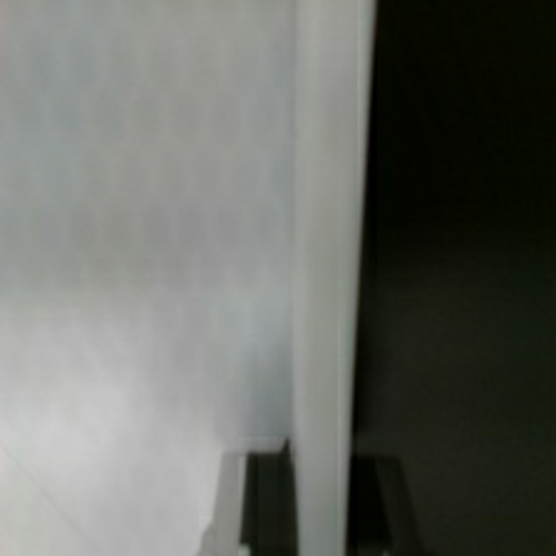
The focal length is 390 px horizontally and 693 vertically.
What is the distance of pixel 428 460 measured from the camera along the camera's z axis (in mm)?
125

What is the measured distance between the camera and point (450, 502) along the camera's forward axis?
0.420 ft
